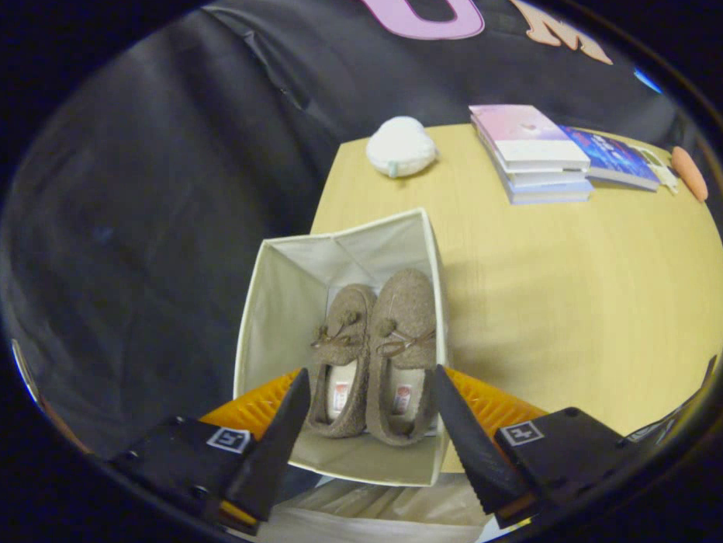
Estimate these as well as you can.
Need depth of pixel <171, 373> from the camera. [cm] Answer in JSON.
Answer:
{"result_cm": 32.6}
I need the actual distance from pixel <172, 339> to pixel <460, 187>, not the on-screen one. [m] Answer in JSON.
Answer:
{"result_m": 0.618}
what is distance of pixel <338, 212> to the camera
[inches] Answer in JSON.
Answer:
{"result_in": 20.6}
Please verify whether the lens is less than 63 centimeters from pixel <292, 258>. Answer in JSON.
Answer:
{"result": true}
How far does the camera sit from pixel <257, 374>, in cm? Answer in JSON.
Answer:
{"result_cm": 22.3}
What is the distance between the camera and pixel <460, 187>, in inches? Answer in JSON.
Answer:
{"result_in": 16.9}
